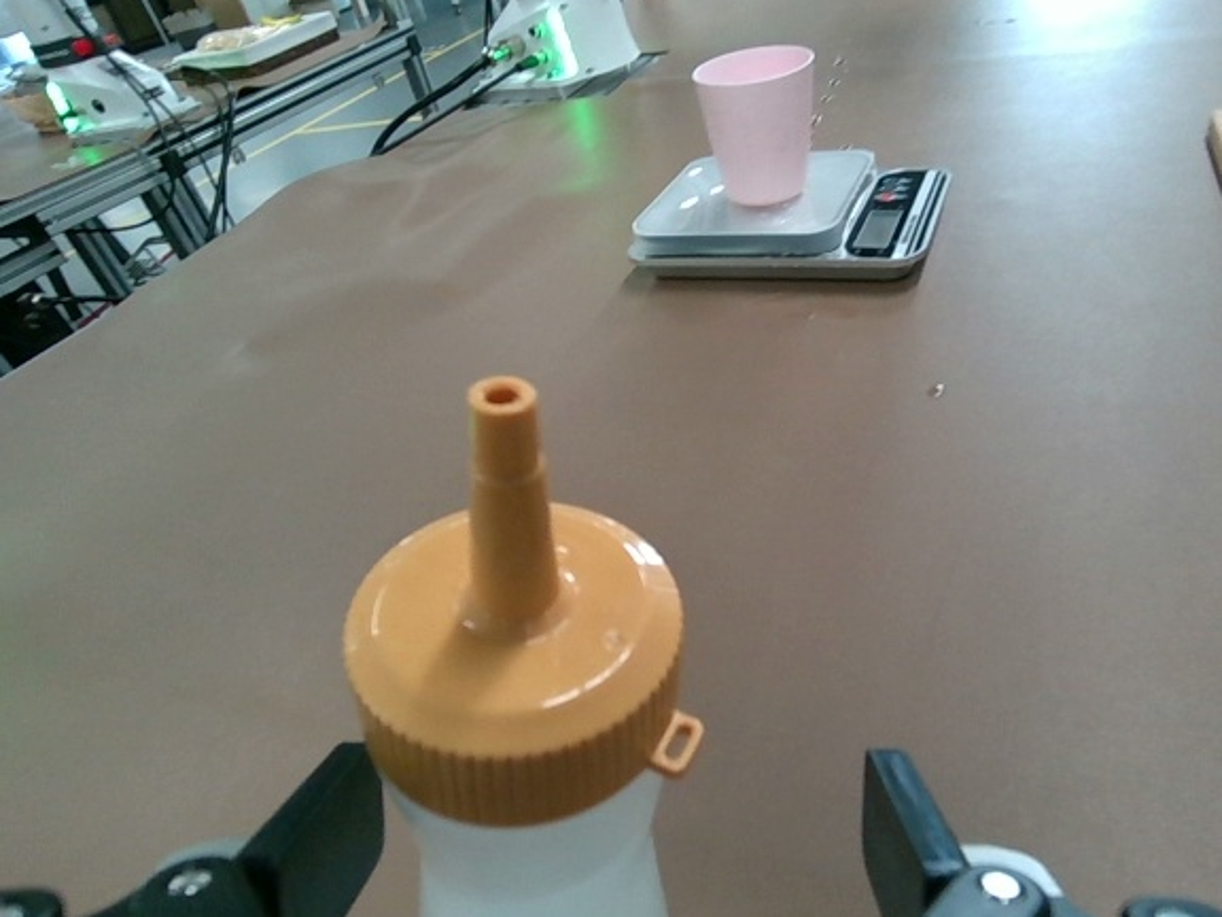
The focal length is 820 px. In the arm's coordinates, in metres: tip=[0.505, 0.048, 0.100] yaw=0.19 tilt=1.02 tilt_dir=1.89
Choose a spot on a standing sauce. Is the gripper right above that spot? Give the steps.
Standing sauce: pixel (520, 695)
Going straight down, the gripper lands at: (630, 765)
Offset right in the image ~ -0.003 m
Offset up in the image ~ -0.020 m (as if seen from straight overhead; perspective puts the point's pixel above the landing spot)
Image right, in the arm's axes = (cos(yaw), sin(yaw)) = (cos(0.19), sin(0.19)) = (0.982, 0.189)
Image up, in the arm's axes = (-sin(yaw), cos(yaw)) = (-0.189, 0.982)
Move = offset right * image right + offset up * image up = -0.003 * (0.982, 0.189) + (-0.020) * (-0.189, 0.982) = (0.001, -0.020) m
Target = tip + move = (0.505, 0.048) + (0.001, -0.020) = (0.506, 0.028) m
Length of the move = sqrt(0.001**2 + (-0.020)**2) = 0.02002 m
Lined up (within 0.02 m)? 0.02002 >= 0.02, so no
